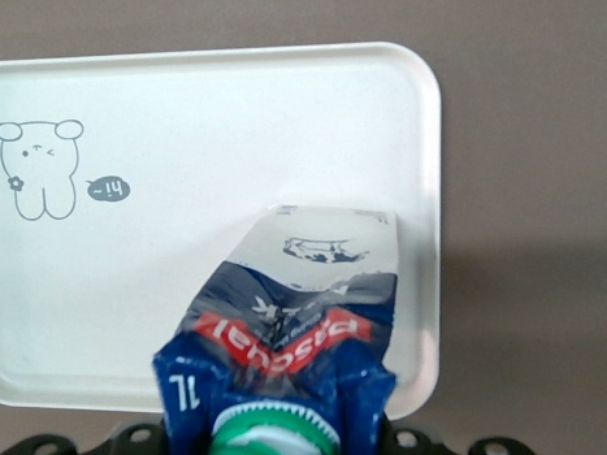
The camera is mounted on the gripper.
Input: Checking: how far is point (284, 382) from my camera right now, in centimeters? Answer in JSON.
Output: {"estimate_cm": 10.9}
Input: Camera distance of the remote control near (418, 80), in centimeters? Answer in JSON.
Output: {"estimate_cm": null}
Input: Point to the tray, then give the depth in centimeters. Answer in JSON.
Output: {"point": [95, 289], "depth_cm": 32.9}
Input: How far is point (473, 260) from where the picture was taken, in centimeters? Answer in JSON.
Output: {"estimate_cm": 29.4}
